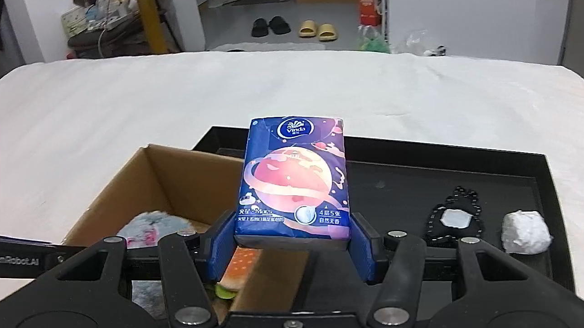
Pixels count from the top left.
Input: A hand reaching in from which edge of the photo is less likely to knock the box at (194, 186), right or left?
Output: right
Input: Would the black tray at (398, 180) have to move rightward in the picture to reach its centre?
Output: no
